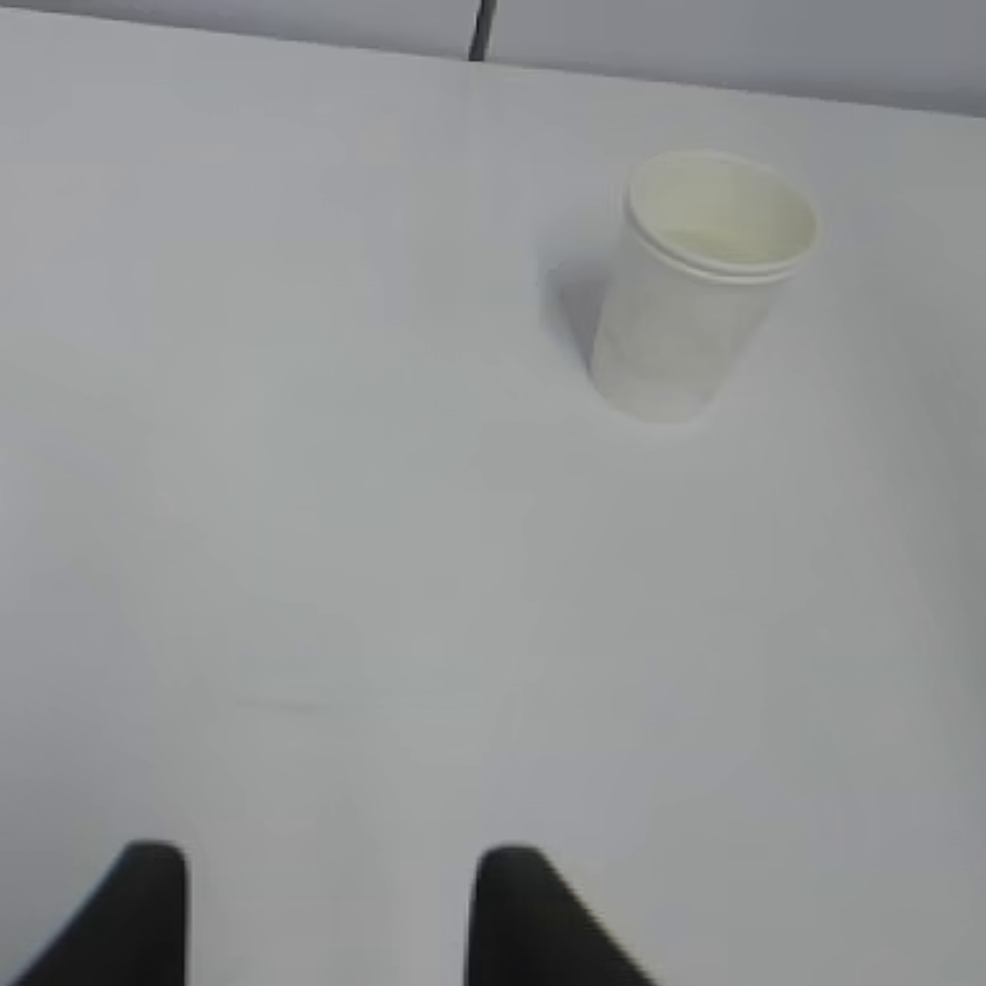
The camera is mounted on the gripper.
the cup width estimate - 60 mm
